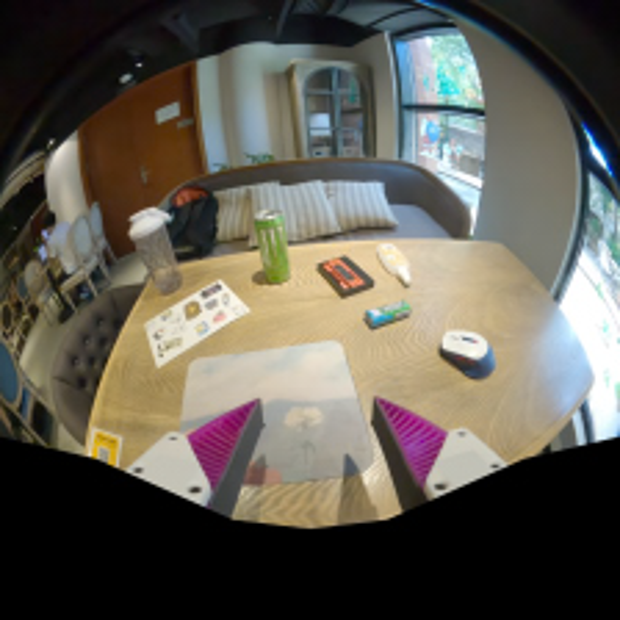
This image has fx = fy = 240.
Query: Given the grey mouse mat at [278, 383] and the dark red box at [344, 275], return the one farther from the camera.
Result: The dark red box
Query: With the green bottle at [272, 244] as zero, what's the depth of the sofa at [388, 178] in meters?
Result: 0.869 m
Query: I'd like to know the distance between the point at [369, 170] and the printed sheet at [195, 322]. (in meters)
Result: 1.396 m
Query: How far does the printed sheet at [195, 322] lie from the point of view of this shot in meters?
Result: 0.457 m
